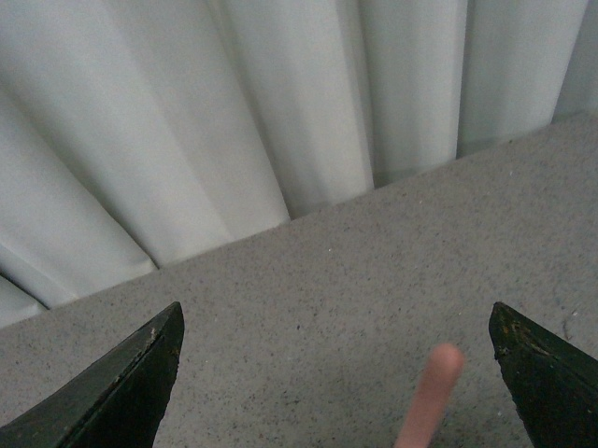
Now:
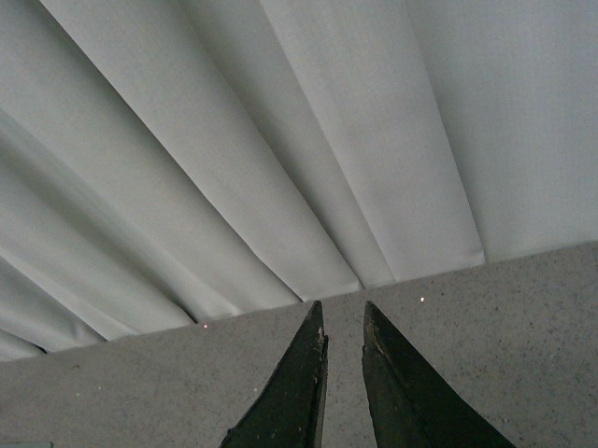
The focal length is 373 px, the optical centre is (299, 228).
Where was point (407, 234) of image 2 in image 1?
[51, 252]
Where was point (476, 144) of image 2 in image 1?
[94, 164]
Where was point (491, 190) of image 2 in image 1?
[131, 205]
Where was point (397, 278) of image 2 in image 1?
[72, 296]
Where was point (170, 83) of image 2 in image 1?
out of view
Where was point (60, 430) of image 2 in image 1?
out of view
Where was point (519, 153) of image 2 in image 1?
[133, 172]
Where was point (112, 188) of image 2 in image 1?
out of view
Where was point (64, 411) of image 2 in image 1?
out of view
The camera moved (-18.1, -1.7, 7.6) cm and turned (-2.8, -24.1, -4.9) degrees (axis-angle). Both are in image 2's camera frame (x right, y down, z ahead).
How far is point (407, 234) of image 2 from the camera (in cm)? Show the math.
In image 1: (51, 252)
Lens distortion: small
Corrected for the turn = (51, 252) rotated by (2.8, 24.1, 4.9) degrees = (236, 219)
Shift in x = 236 - 407 = -171 px
Pixels from centre = 236 - 299 = -63 px
Depth = (focal length · move right - pixels from centre · move ahead) / shift = (373 · (-18.1) - (-63) · 7.6) / (-171) = (-6751.3 - (-478.8)) / (-171) = -6272.5 / (-171) = 36.7 cm
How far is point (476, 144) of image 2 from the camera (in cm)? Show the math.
In image 1: (94, 164)
Lens distortion: small
Corrected for the turn = (94, 164) rotated by (2.8, 24.1, 4.9) degrees = (273, 144)
Shift in x = 273 - 476 = -203 px
Pixels from centre = 273 - 299 = -26 px
Depth = (focal length · move right - pixels from centre · move ahead) / shift = (373 · (-18.1) - (-26) · 7.6) / (-203) = (-6751.3 - (-197.6)) / (-203) = -6553.7 / (-203) = 32.3 cm
